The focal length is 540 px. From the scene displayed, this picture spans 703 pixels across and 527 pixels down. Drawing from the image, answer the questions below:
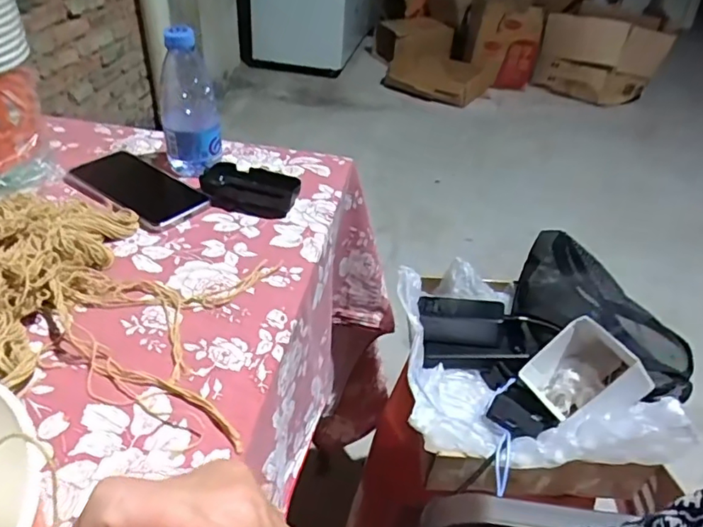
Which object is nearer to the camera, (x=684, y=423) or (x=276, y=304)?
(x=276, y=304)

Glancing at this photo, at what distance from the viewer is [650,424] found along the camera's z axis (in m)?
0.564

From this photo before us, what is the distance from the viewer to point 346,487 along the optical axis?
4.099 feet

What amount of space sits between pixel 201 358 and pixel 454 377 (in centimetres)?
45.4

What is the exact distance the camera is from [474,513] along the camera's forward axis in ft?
1.614

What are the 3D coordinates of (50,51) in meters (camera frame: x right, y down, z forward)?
(-1.064, -0.751, 1.927)

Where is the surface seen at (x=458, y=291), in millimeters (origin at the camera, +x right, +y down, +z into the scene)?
(166, 43, 843)

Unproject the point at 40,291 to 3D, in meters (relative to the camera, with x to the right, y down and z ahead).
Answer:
(-0.256, 0.023, 0.447)

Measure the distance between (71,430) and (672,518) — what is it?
36.5cm

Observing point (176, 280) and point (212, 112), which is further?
point (212, 112)

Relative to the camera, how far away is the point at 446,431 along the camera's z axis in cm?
62.4

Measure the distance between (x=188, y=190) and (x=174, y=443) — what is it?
34.2cm

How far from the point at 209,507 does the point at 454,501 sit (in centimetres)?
36.5

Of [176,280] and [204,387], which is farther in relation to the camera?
[176,280]

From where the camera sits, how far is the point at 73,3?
2021mm

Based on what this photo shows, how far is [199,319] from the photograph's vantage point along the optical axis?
1.543ft

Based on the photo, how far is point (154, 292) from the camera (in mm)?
487

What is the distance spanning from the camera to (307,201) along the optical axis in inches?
24.89

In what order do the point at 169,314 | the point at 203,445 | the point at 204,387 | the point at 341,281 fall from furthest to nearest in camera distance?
the point at 341,281 > the point at 169,314 > the point at 204,387 > the point at 203,445

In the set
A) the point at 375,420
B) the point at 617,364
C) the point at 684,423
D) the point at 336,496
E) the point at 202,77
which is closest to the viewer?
the point at 684,423

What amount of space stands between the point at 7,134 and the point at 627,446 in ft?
2.403

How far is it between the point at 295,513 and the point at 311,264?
0.889 m

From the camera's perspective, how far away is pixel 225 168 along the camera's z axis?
0.643 m
